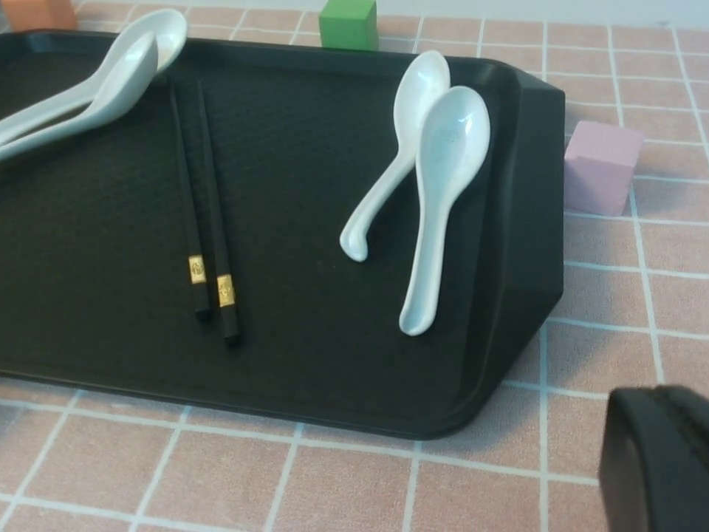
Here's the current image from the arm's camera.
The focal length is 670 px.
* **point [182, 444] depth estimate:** 10.5 inches
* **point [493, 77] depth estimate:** 16.4 inches
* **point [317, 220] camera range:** 13.9 inches
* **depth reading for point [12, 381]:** 11.8 inches
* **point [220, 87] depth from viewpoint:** 18.3 inches
